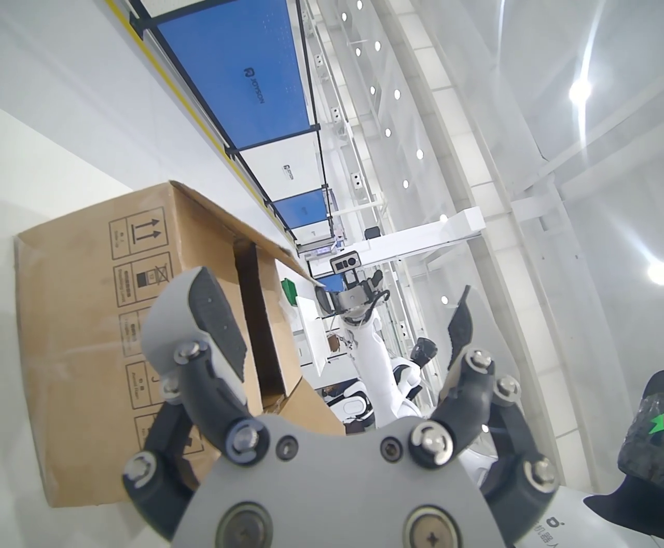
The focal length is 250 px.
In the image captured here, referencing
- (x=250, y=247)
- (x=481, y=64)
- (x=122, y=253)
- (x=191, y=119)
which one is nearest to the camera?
(x=122, y=253)

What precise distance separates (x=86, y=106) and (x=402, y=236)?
486.3 centimetres

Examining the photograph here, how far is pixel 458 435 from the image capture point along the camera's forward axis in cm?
6.2

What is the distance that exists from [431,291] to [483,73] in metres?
4.590

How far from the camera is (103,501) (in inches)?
6.17

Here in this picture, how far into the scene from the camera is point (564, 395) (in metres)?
4.070

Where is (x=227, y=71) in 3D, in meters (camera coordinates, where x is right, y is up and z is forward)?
(-0.957, 1.729, 2.025)

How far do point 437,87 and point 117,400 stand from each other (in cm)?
608.7

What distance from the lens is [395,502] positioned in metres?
0.049

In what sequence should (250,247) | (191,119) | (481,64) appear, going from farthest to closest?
(481,64), (191,119), (250,247)

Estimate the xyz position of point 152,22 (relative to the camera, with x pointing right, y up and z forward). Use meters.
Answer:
(-1.323, 1.778, 1.558)

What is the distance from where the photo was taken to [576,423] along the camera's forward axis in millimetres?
4006

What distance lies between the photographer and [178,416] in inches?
3.05

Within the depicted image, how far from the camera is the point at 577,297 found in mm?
3685

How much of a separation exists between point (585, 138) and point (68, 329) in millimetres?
4786

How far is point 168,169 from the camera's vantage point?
64.23 inches

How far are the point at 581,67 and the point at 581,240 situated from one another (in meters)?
2.294

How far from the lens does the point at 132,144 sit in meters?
1.327

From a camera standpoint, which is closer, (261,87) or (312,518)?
(312,518)

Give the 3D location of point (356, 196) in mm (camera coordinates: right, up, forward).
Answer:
(458, 2072, 6625)

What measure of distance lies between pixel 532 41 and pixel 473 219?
8.852 ft

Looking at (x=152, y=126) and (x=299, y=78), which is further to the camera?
(x=299, y=78)
